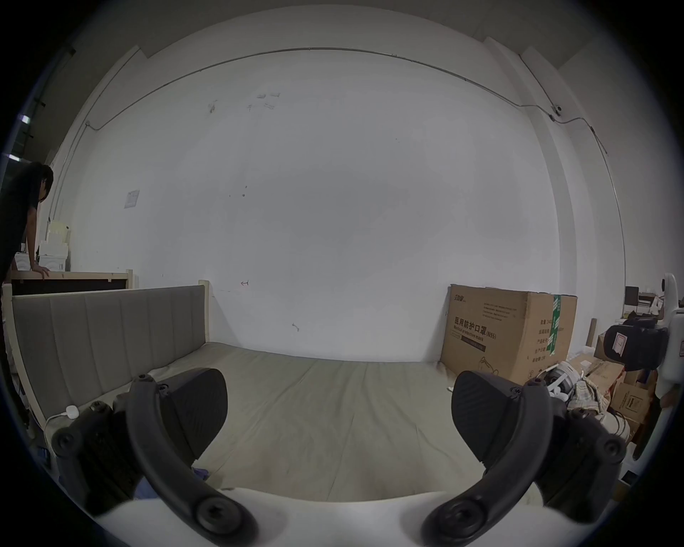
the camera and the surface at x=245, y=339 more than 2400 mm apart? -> no
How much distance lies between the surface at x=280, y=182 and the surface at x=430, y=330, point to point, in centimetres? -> Approximately 131.0 cm.
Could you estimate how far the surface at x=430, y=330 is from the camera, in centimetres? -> That's 116.2 cm.
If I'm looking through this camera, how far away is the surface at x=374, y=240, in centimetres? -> Looks like 115.3 cm.
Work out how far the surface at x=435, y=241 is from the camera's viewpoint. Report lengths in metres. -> The depth is 1.165 m.
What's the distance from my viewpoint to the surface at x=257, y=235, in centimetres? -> I'd estimate 113.1 cm.
